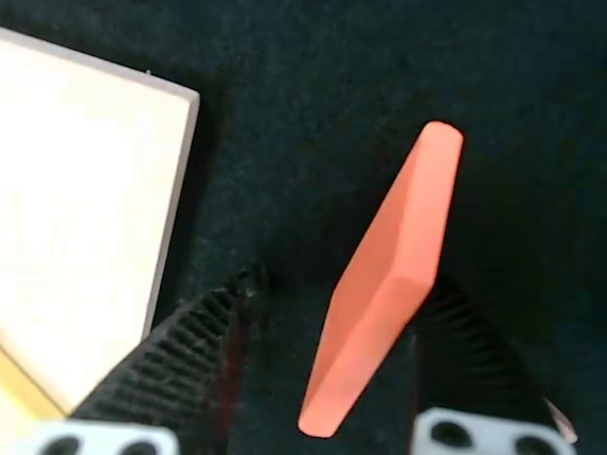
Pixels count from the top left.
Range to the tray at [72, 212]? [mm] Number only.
111
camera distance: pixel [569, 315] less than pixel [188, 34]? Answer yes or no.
no
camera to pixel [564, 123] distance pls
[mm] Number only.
104
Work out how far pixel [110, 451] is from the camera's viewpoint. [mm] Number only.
74
